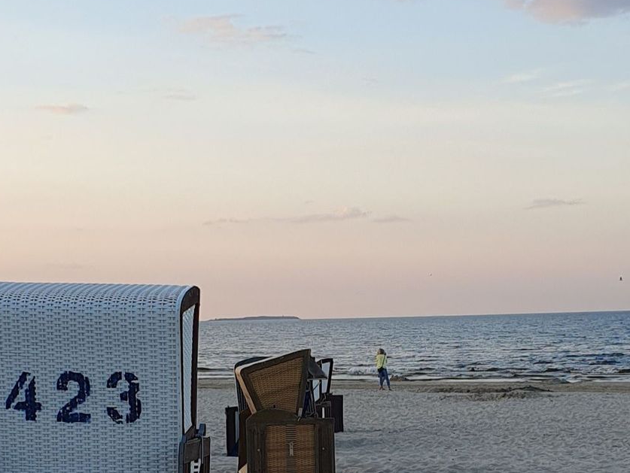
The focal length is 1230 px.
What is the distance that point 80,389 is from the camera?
6423 mm

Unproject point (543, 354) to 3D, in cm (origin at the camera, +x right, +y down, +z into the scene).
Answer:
(1169, 607, 6262)

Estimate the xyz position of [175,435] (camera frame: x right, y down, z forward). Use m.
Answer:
(-0.73, 1.05, 6.43)

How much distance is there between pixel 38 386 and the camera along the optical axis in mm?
6436

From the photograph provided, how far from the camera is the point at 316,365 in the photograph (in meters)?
15.6

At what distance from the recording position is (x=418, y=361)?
58975 mm

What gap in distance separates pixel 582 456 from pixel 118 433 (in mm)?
8903

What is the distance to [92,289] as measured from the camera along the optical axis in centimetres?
665

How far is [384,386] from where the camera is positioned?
35.2 meters

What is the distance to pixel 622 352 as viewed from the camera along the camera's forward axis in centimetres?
6199

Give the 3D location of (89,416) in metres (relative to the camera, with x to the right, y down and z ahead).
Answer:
(-1.18, 0.95, 6.42)

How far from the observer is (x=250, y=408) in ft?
41.9

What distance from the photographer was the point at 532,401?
2639 centimetres
